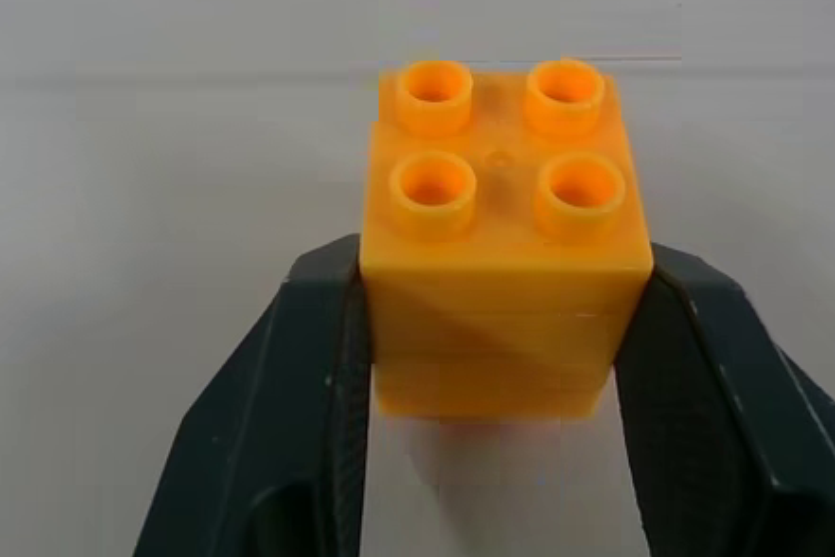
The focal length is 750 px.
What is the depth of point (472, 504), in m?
0.090
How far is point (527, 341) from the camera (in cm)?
9.0
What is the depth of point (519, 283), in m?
0.081
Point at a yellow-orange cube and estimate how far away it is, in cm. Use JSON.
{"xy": [504, 232], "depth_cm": 8.3}
